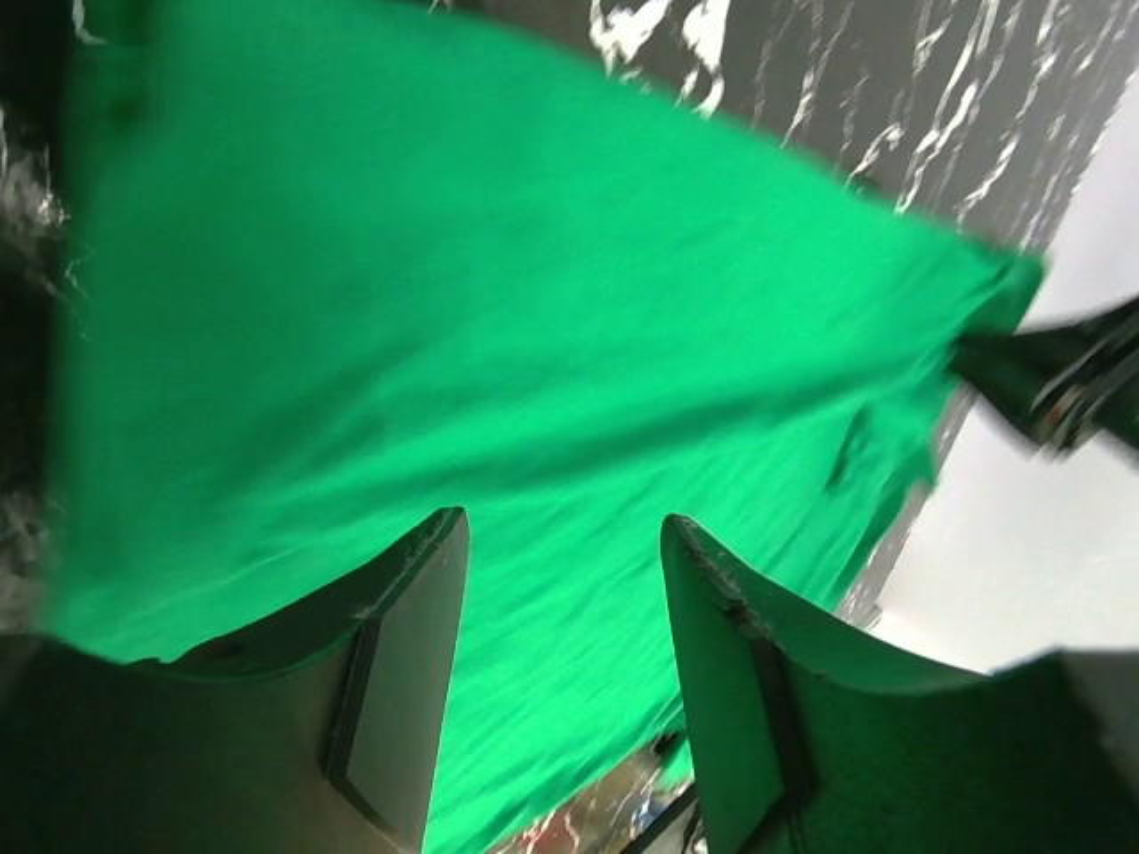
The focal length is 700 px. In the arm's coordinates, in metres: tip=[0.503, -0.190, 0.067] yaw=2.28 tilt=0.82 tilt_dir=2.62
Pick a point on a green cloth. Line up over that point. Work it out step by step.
Green cloth: pixel (410, 267)
Going straight down, the gripper lands at: (423, 426)
Gap right in the image ≈ 0.001 m
Gap up in the image ≈ 0.043 m
Image right, in the arm's axes = (cos(yaw), sin(yaw)) = (cos(2.28), sin(2.28)) = (-0.651, 0.759)
Image up, in the arm's axes = (-sin(yaw), cos(yaw)) = (-0.759, -0.651)
Move = gap right * image right + gap up * image up = 0.001 * (-0.651, 0.759) + 0.043 * (-0.759, -0.651) = (-0.033, -0.027) m
New position = tip + move = (0.503, -0.190) + (-0.033, -0.027) = (0.470, -0.217) m
Distance to move = sqrt((-0.033)^2 + (-0.027)^2) = 0.043 m
Lined up before the move (within 0.02 m)? 0.043 >= 0.02, so no
